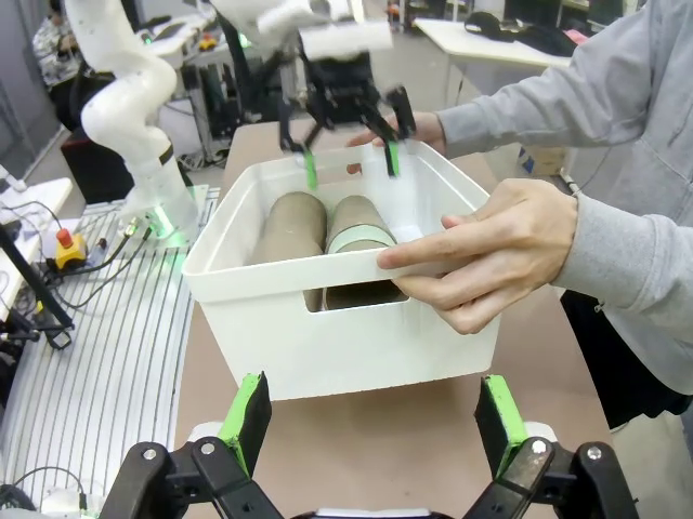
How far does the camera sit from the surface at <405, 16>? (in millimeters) approximately 4656 millimeters
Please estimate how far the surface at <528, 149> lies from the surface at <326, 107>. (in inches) approximately 94.2 inches
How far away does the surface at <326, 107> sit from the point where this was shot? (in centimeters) approximately 36.7 centimeters
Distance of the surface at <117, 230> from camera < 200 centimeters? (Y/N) Y
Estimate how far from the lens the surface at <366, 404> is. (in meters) approximately 0.492 meters
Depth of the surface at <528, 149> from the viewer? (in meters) approximately 2.307 meters
